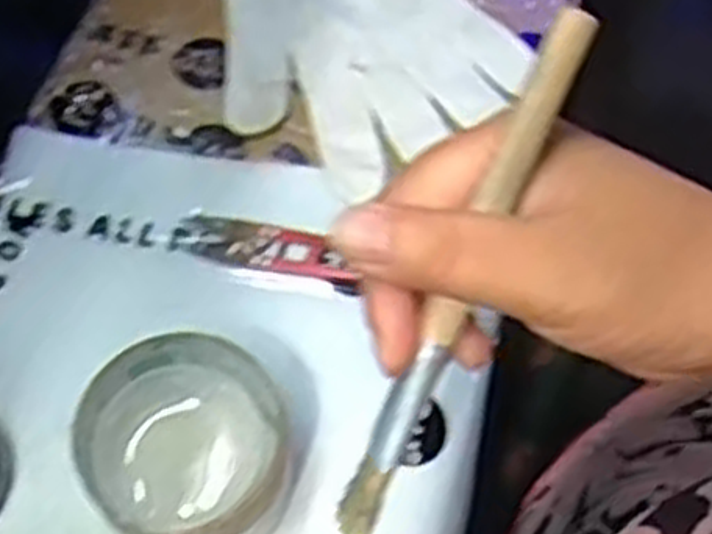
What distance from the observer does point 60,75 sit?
0.58m

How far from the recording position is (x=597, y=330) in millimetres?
285

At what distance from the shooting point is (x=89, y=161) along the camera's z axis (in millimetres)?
556

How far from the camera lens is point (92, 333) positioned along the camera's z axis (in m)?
0.52

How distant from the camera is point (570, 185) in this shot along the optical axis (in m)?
0.30

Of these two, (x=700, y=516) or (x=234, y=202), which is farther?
(x=234, y=202)

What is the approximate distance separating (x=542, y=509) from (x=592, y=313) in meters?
0.35

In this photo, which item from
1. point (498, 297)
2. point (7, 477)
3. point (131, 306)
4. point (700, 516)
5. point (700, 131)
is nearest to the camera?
point (498, 297)

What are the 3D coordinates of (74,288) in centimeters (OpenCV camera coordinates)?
(-13.0, 1.0, 52.8)

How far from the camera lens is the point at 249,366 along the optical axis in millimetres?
460

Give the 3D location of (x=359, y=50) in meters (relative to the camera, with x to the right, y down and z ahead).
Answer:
(0.002, -0.111, 0.583)

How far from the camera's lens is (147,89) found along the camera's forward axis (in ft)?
1.91

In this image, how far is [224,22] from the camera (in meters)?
0.59

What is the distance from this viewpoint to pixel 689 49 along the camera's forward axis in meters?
0.74

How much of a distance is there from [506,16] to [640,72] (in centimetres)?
21.8

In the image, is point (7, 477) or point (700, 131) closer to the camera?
point (7, 477)

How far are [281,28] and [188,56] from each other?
51 mm

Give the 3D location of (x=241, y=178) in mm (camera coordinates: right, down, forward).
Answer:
(-55, -42, 550)

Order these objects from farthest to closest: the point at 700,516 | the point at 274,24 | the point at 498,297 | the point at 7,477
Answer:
the point at 274,24 > the point at 7,477 > the point at 700,516 > the point at 498,297

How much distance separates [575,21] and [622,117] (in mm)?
544

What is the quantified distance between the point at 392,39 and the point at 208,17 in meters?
0.10

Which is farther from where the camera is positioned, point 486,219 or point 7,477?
point 7,477

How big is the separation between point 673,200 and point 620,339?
0.144 feet
